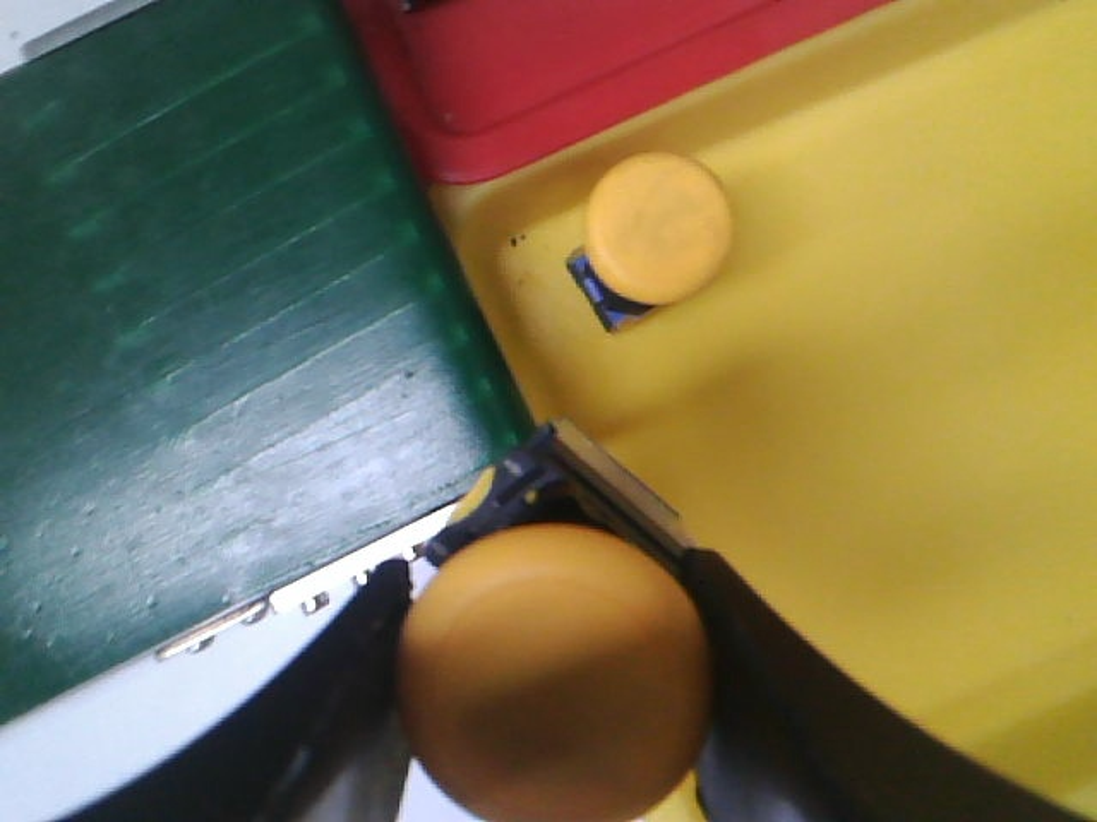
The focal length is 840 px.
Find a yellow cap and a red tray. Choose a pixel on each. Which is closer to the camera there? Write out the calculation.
Yellow cap: at (657, 209), depth: about 21.5 cm
Red tray: at (492, 84), depth: about 28.9 cm
Compare the depths: 21.5 < 28.9
Answer: yellow cap
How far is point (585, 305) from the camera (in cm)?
28.8
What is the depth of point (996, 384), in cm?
28.8
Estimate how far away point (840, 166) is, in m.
0.291
